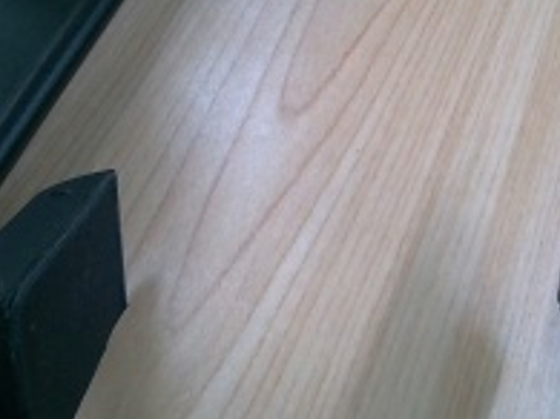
* **proximity winner pixel column 406, row 76 vs pixel column 208, row 274:** pixel column 208, row 274
* **depth at pixel column 547, row 44 (cm):** 15
* **pixel column 70, row 67 range from camera (cm):** 12
* **straight-line distance pixel column 24, row 265 to pixel column 547, row 44 (cm):** 13
* **shallower of pixel column 211, row 417 and pixel column 24, row 265:** pixel column 24, row 265
